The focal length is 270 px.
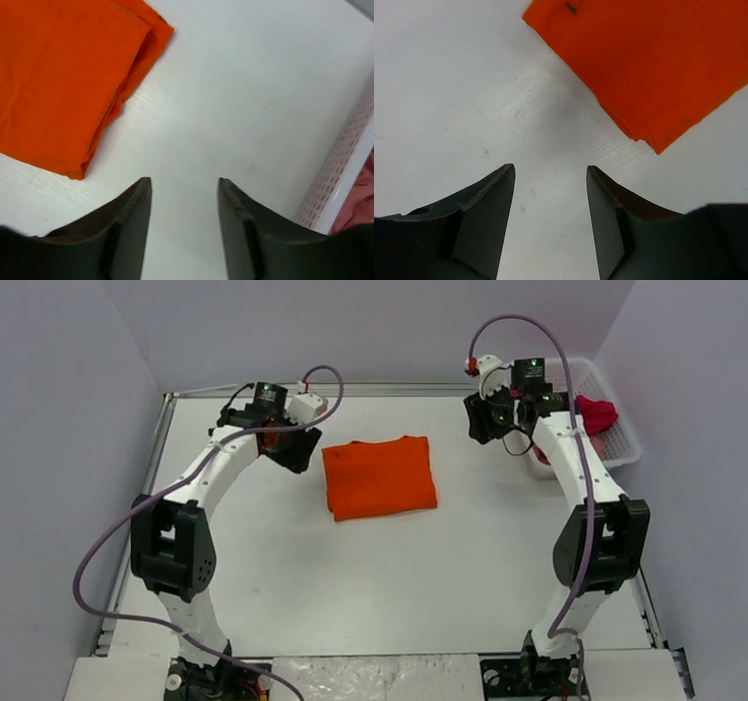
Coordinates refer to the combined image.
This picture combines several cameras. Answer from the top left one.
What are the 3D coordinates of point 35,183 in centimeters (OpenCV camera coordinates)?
(-17.9, 5.2, 31.4)

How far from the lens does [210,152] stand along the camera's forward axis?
0.33 meters

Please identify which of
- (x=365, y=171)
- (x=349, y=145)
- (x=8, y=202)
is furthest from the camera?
(x=8, y=202)

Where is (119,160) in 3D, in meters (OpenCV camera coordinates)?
(-0.081, 0.024, 0.320)

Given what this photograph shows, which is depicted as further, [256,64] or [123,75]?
[256,64]

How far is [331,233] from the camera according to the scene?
0.26 meters

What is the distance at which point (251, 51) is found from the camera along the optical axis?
12.83 inches

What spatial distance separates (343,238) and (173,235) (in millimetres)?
312

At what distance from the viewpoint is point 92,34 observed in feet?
0.96

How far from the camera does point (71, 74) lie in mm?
293

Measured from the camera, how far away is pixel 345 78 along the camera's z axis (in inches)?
13.15

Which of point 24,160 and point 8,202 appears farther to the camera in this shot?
point 8,202

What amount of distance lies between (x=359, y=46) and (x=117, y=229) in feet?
1.22

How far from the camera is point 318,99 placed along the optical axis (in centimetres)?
33.3

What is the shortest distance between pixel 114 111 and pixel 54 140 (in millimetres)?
70

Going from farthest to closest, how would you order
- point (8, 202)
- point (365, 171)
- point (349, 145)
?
point (8, 202)
point (349, 145)
point (365, 171)

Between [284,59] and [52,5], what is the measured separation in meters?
0.27

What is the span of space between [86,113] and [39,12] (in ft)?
0.42

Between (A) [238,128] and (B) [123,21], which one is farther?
(A) [238,128]

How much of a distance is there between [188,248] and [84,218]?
26.7 cm

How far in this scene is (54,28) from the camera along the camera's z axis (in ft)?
0.98

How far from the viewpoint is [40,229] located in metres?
0.32

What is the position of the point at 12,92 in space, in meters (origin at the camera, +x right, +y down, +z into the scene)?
(-0.187, -0.052, 0.286)
